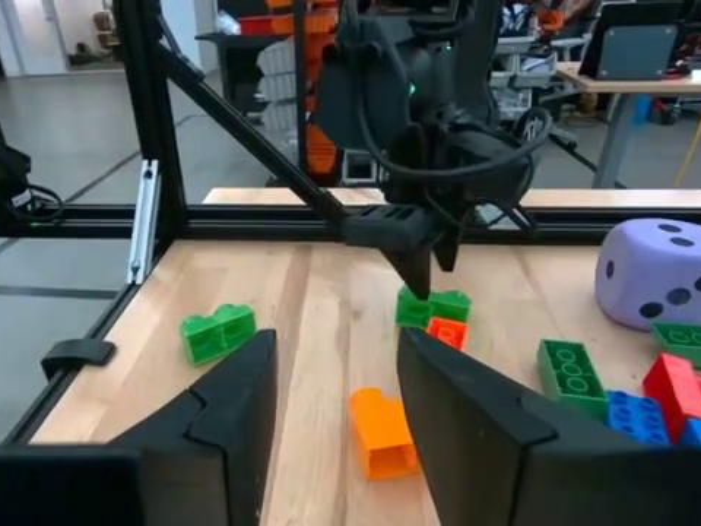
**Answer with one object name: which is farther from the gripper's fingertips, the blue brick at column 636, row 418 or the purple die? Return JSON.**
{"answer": "purple die"}

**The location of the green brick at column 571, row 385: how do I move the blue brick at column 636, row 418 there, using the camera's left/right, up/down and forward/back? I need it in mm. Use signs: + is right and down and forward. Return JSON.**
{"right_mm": -25, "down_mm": -15, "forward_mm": 30}

